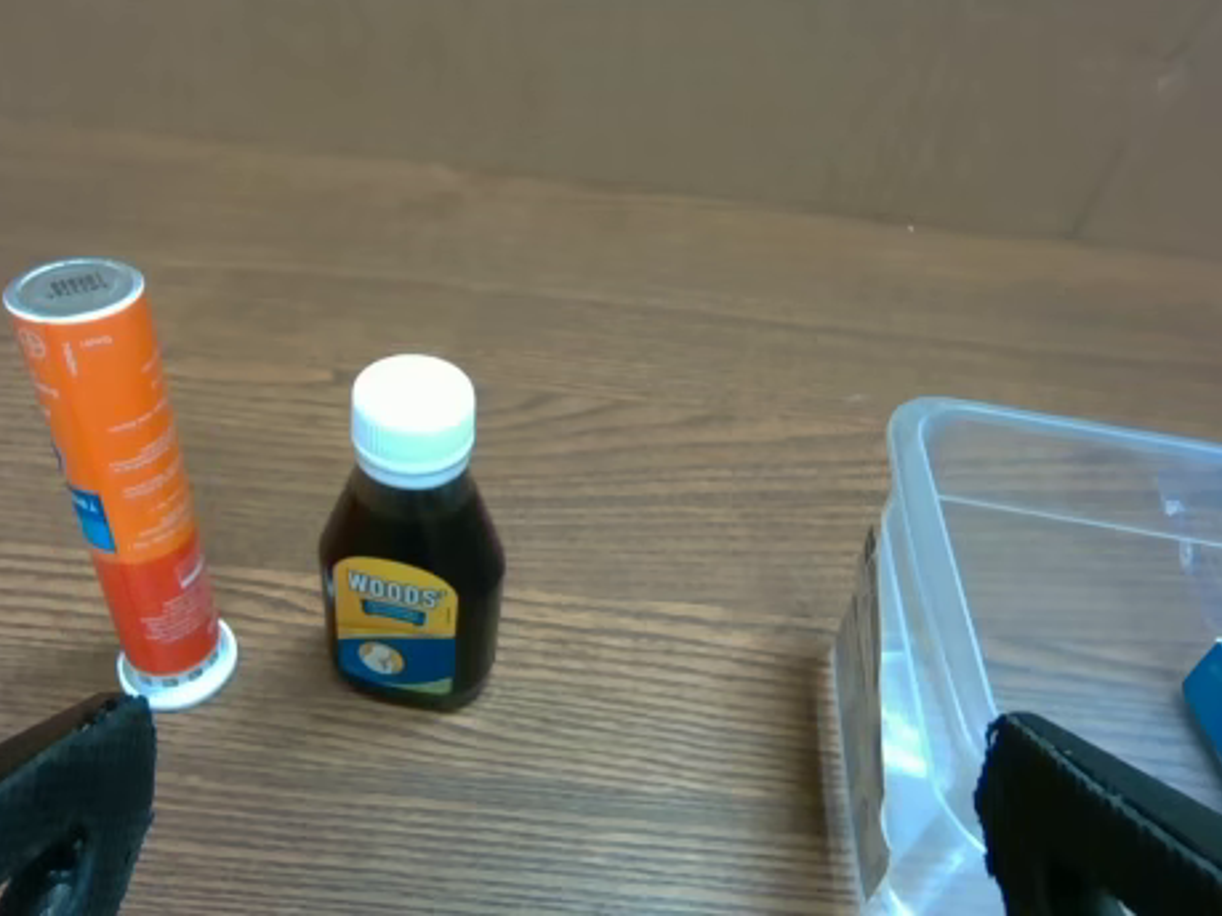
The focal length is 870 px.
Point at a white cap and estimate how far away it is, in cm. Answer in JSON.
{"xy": [411, 427], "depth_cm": 20.2}
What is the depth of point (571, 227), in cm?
53.8
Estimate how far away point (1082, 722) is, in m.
0.290
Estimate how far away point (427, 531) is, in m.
0.219
